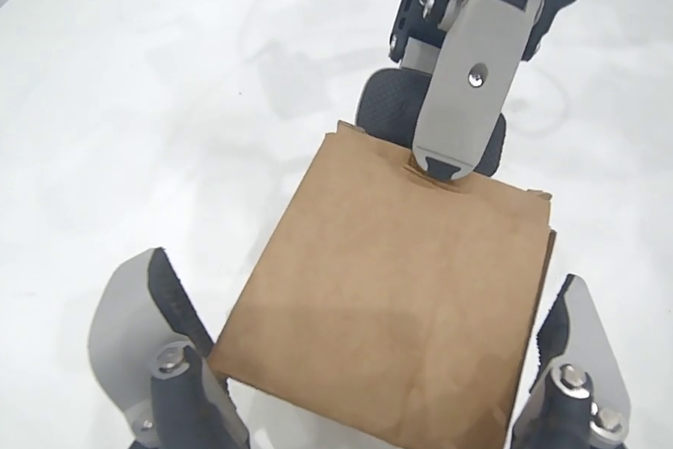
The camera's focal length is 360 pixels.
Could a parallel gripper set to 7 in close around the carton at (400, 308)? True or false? True
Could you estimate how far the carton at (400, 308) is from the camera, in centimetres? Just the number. 9.9
